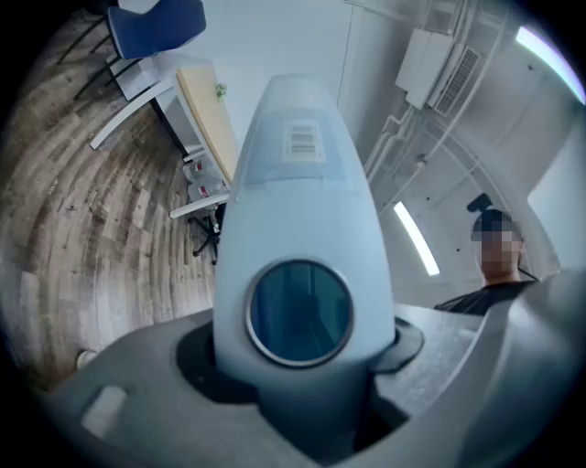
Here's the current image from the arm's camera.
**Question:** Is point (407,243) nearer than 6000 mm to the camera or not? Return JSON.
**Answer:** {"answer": true}

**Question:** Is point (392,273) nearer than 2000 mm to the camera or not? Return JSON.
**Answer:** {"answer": false}

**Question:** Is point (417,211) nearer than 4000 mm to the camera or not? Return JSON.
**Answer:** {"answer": true}

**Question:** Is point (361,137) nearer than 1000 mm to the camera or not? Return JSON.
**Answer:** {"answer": false}

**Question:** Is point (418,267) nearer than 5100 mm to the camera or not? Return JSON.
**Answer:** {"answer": true}

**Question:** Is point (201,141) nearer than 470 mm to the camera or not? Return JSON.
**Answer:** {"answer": false}

